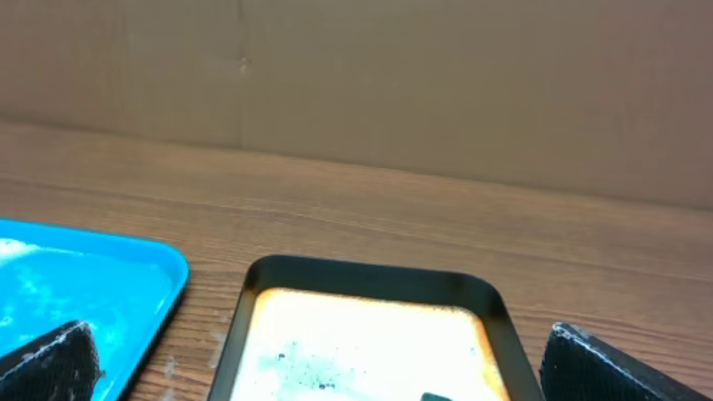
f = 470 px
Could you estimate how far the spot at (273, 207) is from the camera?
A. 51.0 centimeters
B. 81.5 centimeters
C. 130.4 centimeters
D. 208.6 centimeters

A

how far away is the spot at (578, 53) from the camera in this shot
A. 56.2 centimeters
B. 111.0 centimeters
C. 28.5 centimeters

A

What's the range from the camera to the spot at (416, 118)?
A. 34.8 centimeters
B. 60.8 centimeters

B

